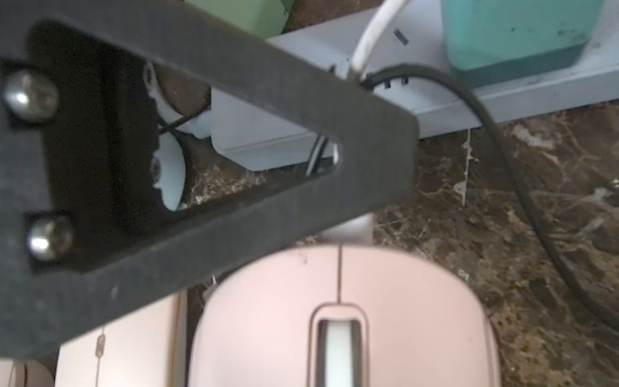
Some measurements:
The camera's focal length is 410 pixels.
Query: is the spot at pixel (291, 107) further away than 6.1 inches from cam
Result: No.
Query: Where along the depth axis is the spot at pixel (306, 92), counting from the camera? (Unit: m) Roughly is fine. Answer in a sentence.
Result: The spot at pixel (306, 92) appears at a camera distance of 0.07 meters.
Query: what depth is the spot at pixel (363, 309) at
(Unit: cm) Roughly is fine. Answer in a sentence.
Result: From the viewpoint of this photo, the spot at pixel (363, 309) is 7 centimeters away.
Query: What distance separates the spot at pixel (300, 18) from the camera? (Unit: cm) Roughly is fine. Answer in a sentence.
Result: The camera sees the spot at pixel (300, 18) at a depth of 21 centimeters.
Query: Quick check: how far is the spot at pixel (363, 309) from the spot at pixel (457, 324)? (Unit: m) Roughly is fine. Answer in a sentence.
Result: The spot at pixel (457, 324) lies at a distance from the spot at pixel (363, 309) of about 0.02 meters.
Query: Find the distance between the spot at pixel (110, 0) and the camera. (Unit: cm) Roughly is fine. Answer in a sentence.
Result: From where the picture was taken, the spot at pixel (110, 0) is about 7 centimeters away.
